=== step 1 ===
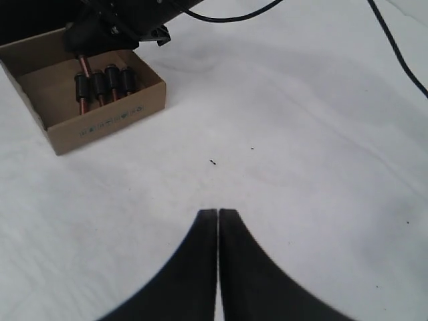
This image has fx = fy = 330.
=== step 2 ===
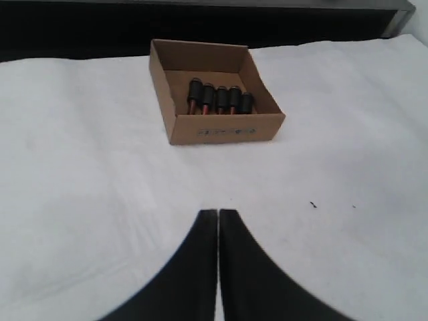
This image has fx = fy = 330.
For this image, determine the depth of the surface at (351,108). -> about 56.9 cm
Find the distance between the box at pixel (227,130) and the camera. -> about 41.8 cm
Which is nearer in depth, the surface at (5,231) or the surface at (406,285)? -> the surface at (5,231)
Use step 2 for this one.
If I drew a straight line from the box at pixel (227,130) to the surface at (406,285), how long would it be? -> about 27.2 cm
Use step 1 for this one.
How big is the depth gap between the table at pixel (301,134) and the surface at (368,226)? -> about 7.1 cm
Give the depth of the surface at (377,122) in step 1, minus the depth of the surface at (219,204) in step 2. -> 12.6 cm
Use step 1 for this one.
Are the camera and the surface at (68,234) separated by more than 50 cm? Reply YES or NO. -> NO
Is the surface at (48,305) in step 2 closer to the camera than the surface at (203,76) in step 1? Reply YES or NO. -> YES
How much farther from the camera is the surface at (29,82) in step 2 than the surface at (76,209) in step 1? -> 5.7 cm
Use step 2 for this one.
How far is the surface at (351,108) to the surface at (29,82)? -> about 49.2 cm
